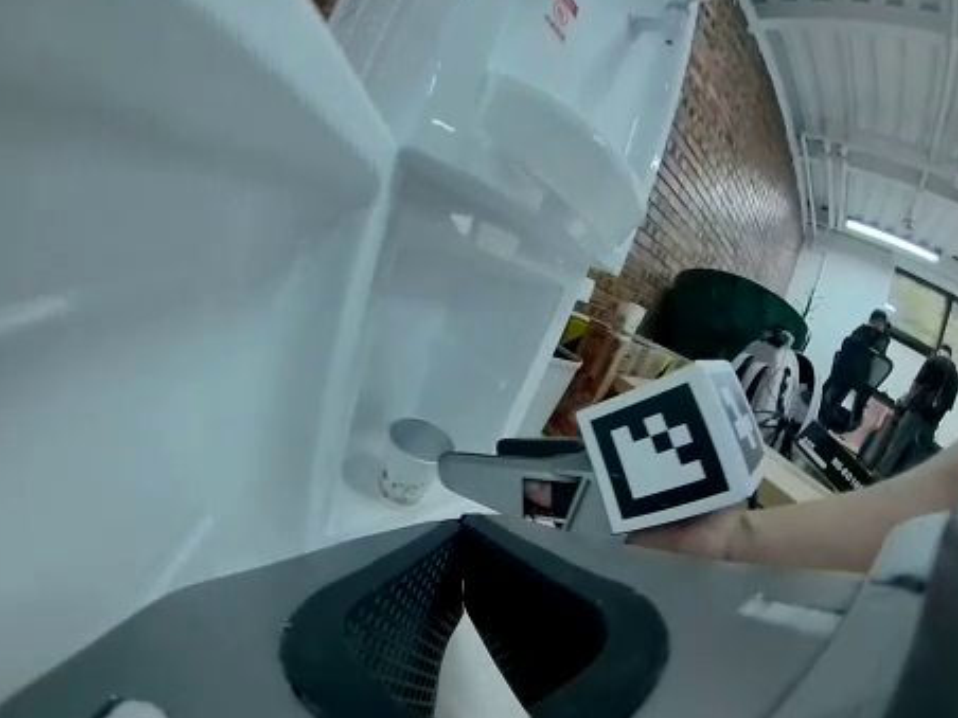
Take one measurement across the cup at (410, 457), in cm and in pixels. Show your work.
True size ≈ 9.1 cm
Opposite edges: (390, 498), (428, 422)
Size in the image = √((428 - 390)² + (498 - 422)²) = 85 px
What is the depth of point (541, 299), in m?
0.35
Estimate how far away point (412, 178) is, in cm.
13.5
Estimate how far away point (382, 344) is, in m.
0.43
